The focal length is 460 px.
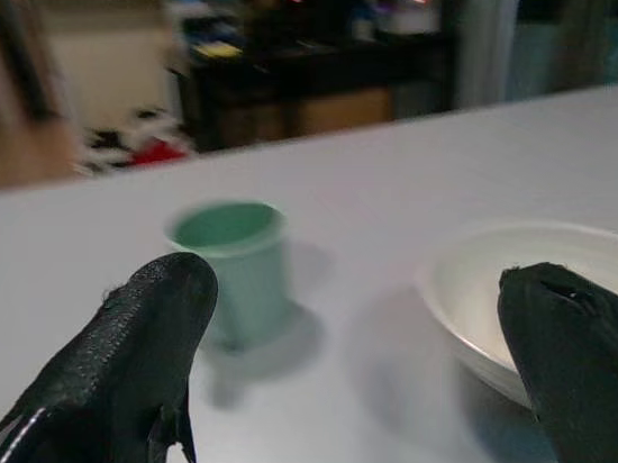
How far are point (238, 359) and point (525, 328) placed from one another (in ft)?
0.852

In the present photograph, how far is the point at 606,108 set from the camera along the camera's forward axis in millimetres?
898

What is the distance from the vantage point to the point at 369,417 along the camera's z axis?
0.273 m

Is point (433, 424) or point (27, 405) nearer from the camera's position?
point (27, 405)

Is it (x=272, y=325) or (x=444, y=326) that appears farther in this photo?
(x=272, y=325)

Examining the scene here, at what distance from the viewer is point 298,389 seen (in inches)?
11.64

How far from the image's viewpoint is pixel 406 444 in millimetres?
255

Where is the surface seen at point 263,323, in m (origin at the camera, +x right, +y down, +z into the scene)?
(-0.032, 0.065, 0.323)

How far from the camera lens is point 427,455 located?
247mm

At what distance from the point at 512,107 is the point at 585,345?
973 mm

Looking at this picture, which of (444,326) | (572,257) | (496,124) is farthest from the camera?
(496,124)

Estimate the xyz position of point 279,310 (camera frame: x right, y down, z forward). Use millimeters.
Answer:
(-21, 57, 330)

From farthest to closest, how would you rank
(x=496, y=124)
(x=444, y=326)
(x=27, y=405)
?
(x=496, y=124)
(x=444, y=326)
(x=27, y=405)

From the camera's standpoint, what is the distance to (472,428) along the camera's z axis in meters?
0.259

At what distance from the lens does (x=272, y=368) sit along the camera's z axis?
0.314m

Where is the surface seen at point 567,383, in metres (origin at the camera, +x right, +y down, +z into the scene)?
(0.043, 0.025, 0.075)

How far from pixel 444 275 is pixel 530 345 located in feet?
0.731

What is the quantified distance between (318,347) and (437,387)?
8.6cm

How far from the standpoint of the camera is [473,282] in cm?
32.0

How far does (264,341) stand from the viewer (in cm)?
33.3

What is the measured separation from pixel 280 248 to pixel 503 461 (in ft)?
0.601

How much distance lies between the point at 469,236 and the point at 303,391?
6.15 inches

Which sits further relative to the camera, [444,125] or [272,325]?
[444,125]
